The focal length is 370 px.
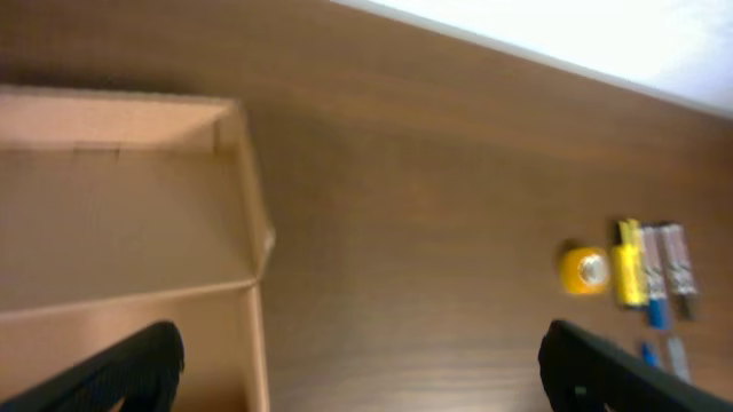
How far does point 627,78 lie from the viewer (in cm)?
57.2

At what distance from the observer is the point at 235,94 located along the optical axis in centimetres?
35.0

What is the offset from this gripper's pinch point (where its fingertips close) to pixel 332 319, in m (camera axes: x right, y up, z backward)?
(-0.031, -0.068, -0.241)

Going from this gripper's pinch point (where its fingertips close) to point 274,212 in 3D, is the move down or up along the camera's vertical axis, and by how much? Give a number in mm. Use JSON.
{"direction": "up", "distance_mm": 29}

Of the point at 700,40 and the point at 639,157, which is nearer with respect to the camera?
the point at 700,40

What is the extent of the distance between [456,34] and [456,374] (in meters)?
0.401

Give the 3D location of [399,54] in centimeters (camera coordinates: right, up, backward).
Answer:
(3.6, 17.8, -43.3)

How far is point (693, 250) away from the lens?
1.841 feet

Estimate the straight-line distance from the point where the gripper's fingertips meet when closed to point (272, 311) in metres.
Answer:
0.244

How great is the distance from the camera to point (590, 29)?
0.467 metres

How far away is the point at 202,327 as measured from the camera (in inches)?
11.67

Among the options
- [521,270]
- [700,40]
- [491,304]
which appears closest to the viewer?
[491,304]

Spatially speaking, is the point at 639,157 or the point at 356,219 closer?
the point at 356,219

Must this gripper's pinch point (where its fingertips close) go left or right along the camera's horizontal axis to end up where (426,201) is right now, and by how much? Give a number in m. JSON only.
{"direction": "right", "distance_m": 0.064}

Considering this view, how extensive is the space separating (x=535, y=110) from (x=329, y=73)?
0.287 meters

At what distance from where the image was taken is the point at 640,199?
54.0 centimetres

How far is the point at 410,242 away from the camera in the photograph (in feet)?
1.259

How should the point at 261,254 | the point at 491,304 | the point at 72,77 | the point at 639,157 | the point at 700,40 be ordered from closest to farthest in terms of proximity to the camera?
1. the point at 261,254
2. the point at 72,77
3. the point at 491,304
4. the point at 700,40
5. the point at 639,157

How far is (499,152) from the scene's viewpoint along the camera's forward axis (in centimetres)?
45.7

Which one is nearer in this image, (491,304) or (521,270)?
(491,304)

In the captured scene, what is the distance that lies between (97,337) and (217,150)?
6.55 inches

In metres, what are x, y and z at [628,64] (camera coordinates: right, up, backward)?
(0.382, 0.209, -0.540)

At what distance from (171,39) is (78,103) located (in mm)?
127

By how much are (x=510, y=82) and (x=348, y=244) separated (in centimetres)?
31.8

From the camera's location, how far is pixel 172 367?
0.298ft

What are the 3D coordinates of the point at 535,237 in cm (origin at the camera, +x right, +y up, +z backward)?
(20.2, -3.7, -44.8)

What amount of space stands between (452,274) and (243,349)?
0.713 ft
